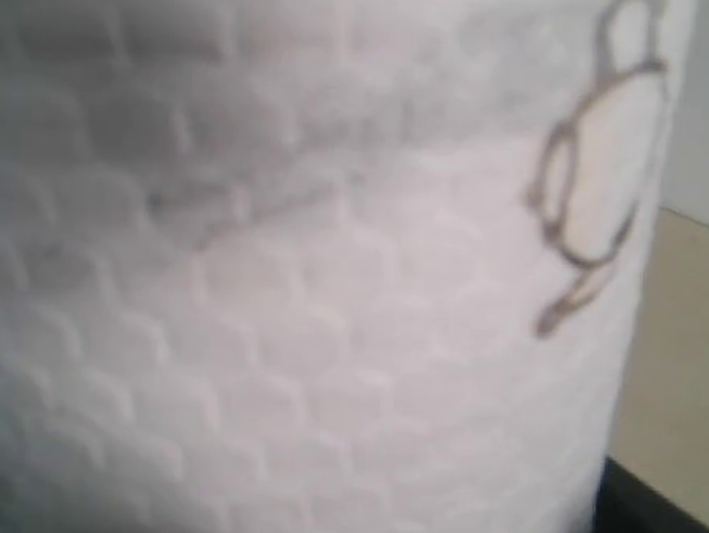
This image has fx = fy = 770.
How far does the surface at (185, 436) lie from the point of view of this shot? Approximately 61 millimeters
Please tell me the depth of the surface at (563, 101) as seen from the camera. Approximately 60 millimeters
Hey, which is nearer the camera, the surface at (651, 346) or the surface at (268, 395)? The surface at (268, 395)
